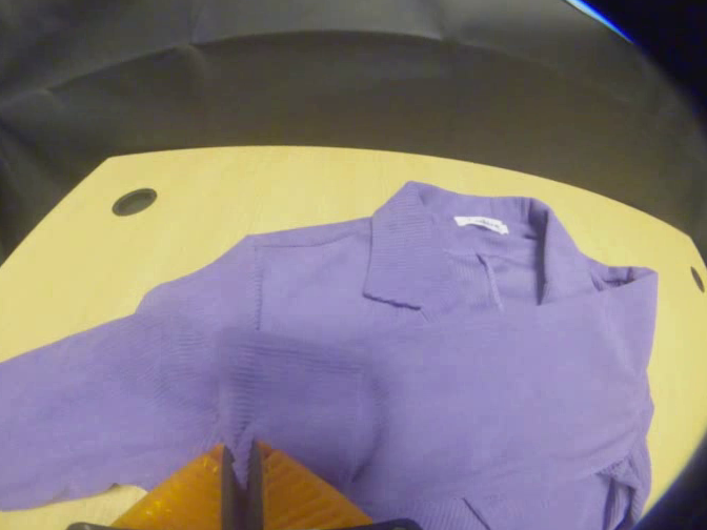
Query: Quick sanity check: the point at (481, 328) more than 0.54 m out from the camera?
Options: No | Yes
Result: No
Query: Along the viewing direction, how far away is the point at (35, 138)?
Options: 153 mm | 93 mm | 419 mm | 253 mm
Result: 419 mm
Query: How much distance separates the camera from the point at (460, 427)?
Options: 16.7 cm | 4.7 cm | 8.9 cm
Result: 16.7 cm
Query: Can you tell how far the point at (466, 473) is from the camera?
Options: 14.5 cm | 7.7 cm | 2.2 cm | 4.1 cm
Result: 14.5 cm
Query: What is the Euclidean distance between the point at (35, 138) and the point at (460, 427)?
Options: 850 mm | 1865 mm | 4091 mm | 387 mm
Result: 850 mm
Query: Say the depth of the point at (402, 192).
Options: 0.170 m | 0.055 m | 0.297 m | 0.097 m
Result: 0.297 m
